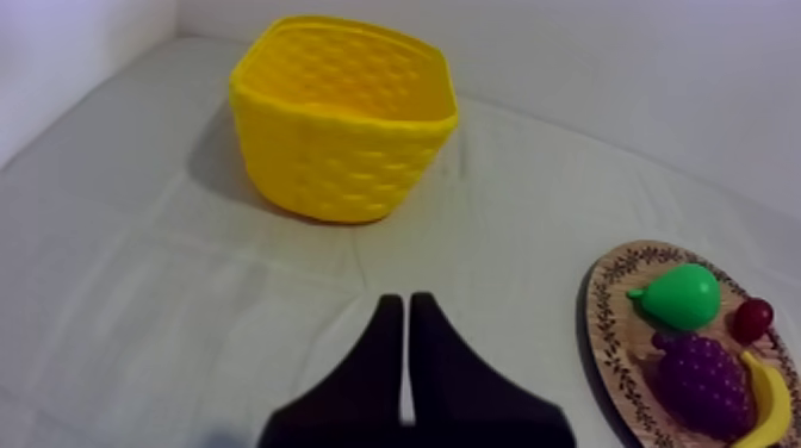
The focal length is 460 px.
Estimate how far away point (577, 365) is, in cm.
35.6
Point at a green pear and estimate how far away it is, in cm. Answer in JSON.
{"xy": [680, 299], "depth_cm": 38.4}
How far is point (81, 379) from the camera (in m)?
0.246
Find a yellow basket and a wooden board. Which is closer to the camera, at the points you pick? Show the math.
Yellow basket: pixel (343, 98), depth ≈ 54.6 cm
Wooden board: pixel (640, 260), depth ≈ 46.7 cm
Depths: 46.7 < 54.6
Closer to the camera: wooden board
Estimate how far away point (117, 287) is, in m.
0.310
